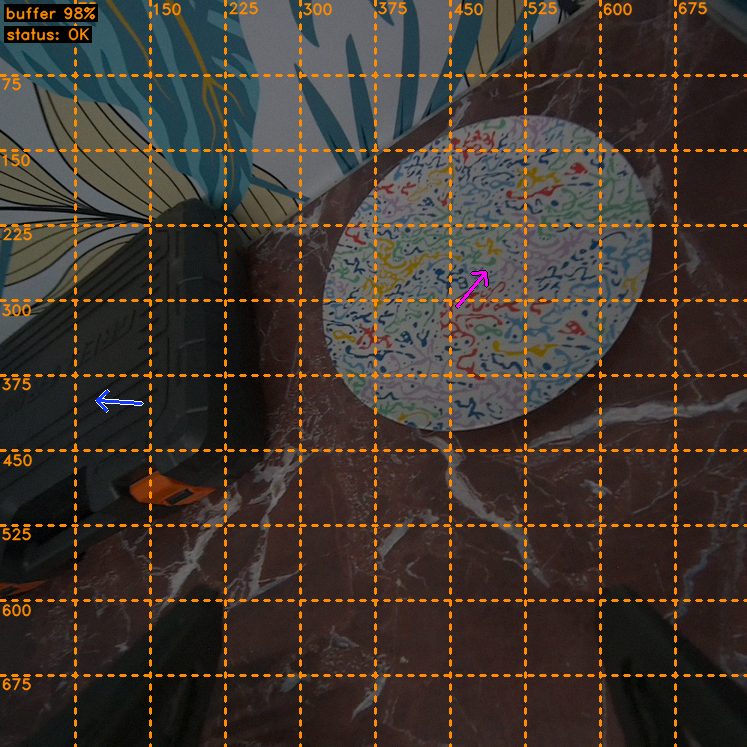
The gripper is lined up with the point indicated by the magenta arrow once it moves 5.8 centimeters to the right and 0.4 centimeters up.
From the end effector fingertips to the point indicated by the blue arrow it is 38.5 centimeters.
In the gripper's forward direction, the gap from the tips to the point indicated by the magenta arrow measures 26.0 centimeters.
